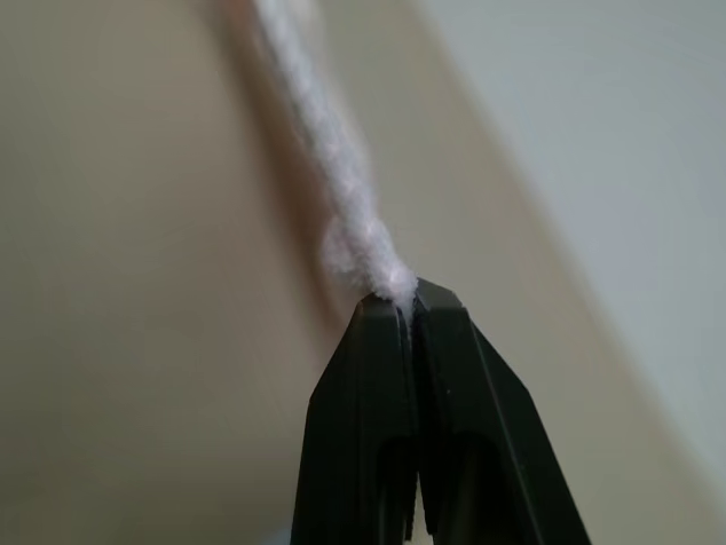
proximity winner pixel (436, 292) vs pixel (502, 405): pixel (502, 405)
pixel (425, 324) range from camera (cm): 7.3
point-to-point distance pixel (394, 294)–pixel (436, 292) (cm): 0.8
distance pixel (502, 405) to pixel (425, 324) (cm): 1.7
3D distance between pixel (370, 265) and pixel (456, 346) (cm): 2.7
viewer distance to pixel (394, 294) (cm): 8.3
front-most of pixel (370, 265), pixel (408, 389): pixel (408, 389)
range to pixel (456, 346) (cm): 6.9
